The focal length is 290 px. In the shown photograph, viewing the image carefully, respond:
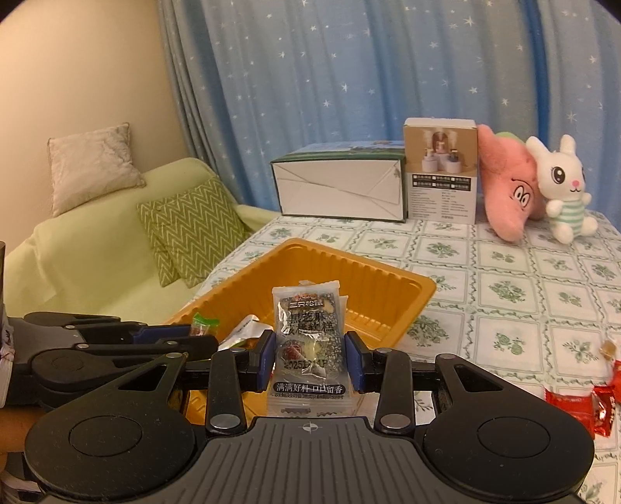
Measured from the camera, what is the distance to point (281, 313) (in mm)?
150

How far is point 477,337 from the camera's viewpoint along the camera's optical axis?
0.278 metres

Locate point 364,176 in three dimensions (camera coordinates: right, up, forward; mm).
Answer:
(101, 171, 511)

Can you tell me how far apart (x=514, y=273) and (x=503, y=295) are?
5.9 centimetres

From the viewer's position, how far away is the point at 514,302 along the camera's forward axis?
11.75 inches

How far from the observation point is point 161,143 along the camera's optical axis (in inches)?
52.22

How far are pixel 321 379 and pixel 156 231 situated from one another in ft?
3.851

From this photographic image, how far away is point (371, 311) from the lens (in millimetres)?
335

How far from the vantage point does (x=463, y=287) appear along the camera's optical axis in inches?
13.55

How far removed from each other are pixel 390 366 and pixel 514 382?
23.6 centimetres

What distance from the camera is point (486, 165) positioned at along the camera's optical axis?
0.429m

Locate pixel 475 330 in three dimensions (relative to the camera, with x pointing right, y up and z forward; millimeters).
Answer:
(189, -71, 287)

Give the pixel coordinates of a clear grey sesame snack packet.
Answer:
[307,310]

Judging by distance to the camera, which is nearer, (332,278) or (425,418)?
(425,418)

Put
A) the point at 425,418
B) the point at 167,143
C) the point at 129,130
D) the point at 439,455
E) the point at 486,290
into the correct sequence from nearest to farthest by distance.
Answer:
the point at 439,455 → the point at 425,418 → the point at 486,290 → the point at 129,130 → the point at 167,143

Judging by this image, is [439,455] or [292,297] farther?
[292,297]

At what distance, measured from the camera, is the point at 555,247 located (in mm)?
370

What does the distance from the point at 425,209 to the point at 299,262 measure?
0.919ft
